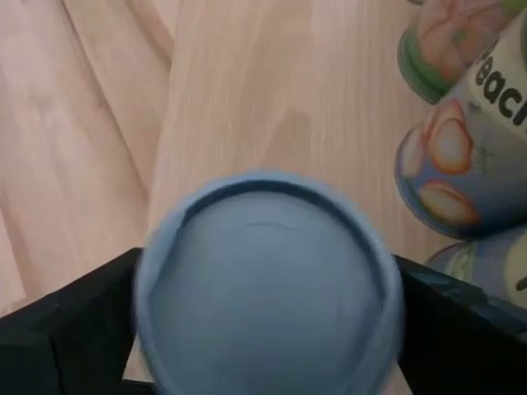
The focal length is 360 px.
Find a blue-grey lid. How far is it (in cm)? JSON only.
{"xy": [269, 294], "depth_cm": 9.2}
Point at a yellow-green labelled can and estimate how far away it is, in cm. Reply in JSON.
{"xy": [457, 26], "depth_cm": 15.5}
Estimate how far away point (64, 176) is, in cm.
35.2
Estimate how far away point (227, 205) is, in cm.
10.0
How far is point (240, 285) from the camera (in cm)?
9.2
